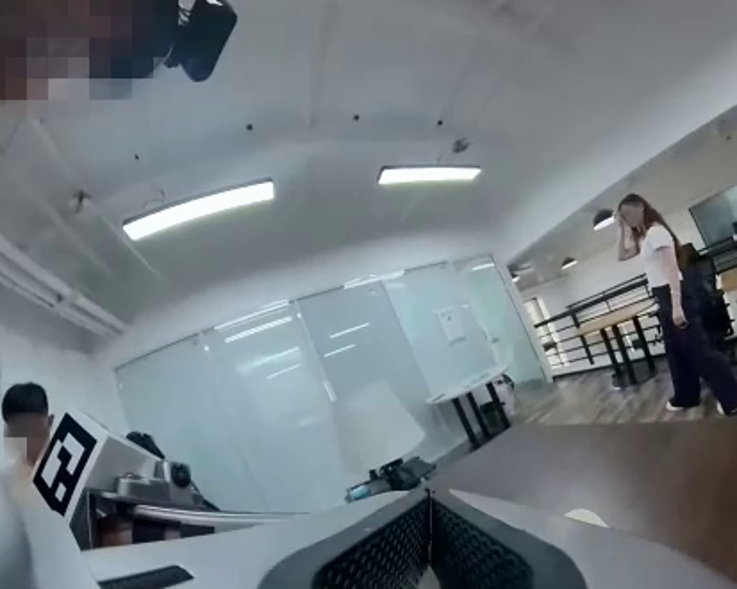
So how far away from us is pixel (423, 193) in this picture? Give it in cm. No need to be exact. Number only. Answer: 373
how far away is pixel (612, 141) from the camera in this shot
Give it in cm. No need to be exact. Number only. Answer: 221
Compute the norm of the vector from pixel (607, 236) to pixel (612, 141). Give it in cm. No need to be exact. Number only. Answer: 332
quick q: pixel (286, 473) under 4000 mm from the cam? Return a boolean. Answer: True
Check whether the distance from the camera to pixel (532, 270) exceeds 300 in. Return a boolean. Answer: False
